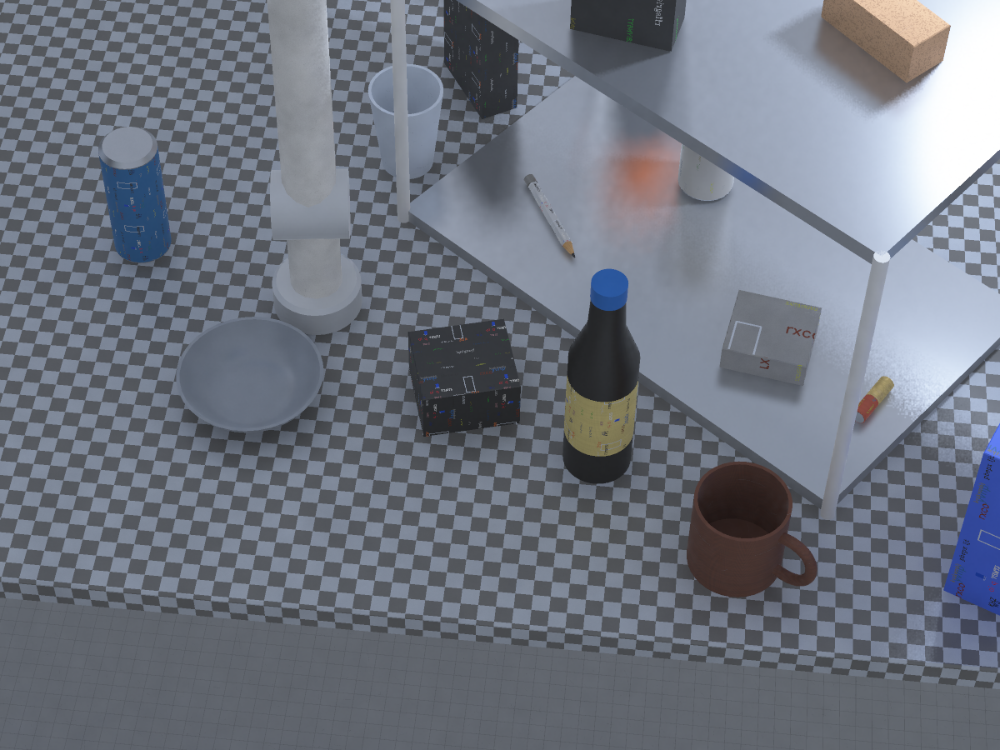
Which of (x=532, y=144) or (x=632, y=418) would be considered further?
(x=532, y=144)

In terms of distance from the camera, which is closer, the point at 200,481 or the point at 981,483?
the point at 981,483

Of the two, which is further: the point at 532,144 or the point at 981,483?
the point at 532,144

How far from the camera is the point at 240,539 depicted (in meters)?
1.963

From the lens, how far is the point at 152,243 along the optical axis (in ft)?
7.011

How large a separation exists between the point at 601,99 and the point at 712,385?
37.2cm

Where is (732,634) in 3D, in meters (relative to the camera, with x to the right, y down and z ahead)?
(0.192, 0.215, 1.909)

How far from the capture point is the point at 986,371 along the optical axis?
2089 millimetres

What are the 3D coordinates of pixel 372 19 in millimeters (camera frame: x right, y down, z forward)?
(-132, -365, 2372)

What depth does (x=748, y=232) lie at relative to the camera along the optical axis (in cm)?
217.3

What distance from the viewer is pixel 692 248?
2159mm

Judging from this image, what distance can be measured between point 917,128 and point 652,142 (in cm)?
47.0

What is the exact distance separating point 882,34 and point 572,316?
41.9cm

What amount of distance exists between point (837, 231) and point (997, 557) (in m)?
0.321

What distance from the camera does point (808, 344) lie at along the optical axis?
205.2cm

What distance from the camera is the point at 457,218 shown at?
2179mm

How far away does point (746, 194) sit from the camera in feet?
7.230
